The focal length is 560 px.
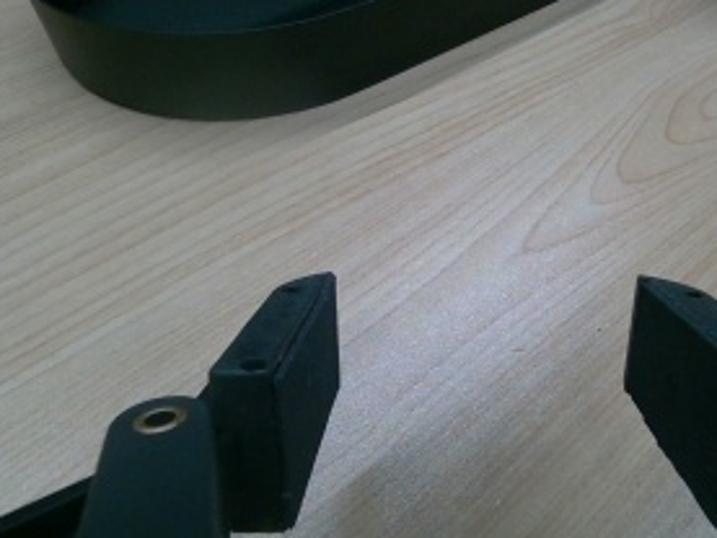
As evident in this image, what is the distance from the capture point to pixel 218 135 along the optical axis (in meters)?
0.196

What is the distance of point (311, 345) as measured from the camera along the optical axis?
0.083 metres

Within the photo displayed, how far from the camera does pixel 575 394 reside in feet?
0.414

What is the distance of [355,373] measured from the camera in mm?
135

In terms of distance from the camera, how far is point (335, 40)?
0.191 meters

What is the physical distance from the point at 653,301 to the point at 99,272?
13.9 centimetres

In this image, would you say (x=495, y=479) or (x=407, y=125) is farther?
(x=407, y=125)

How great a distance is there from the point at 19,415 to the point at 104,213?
0.209 ft

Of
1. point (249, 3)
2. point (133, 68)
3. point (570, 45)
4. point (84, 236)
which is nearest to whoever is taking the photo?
point (84, 236)

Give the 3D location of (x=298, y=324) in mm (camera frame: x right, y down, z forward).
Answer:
(-8, 8, 82)

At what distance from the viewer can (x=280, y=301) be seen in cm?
8.9

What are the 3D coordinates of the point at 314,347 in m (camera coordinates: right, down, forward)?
(-0.006, 0.012, 0.086)

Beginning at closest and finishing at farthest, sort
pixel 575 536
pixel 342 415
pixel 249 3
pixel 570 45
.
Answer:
1. pixel 575 536
2. pixel 342 415
3. pixel 570 45
4. pixel 249 3

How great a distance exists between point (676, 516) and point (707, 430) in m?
0.051

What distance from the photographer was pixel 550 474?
0.115m

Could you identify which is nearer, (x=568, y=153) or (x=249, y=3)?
(x=568, y=153)

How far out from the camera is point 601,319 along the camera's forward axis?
13.9 centimetres

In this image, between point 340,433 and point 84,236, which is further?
point 84,236

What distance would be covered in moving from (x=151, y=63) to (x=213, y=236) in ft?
0.213

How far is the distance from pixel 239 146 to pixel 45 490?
0.113 meters

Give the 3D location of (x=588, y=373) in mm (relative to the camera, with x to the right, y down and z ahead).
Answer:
(56, 25, 129)

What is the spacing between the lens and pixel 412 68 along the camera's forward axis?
0.217 m

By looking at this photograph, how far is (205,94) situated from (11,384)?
0.104m
